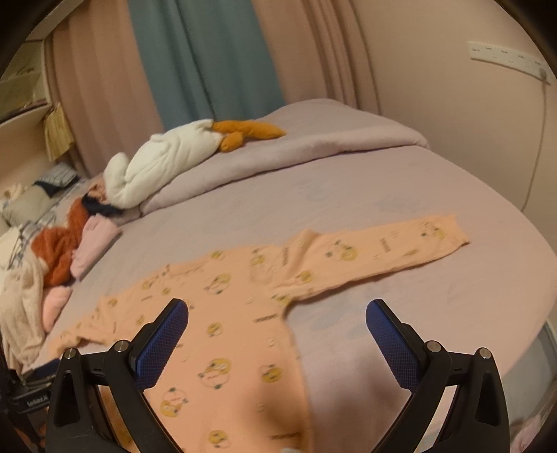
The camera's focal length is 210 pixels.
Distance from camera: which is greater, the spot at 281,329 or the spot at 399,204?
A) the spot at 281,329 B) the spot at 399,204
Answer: B
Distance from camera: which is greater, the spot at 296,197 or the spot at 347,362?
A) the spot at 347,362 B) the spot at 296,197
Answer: B
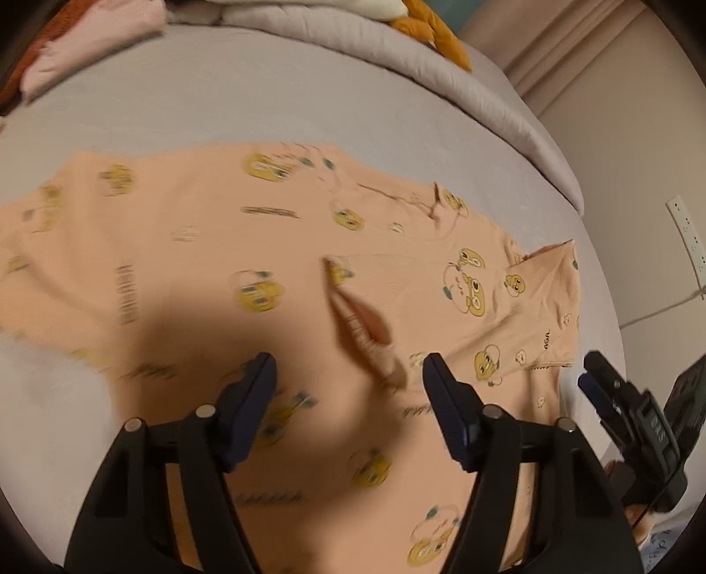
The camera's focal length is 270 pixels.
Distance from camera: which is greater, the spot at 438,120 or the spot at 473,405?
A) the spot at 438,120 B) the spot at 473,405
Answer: A
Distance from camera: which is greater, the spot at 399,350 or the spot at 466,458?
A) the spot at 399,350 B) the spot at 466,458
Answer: A
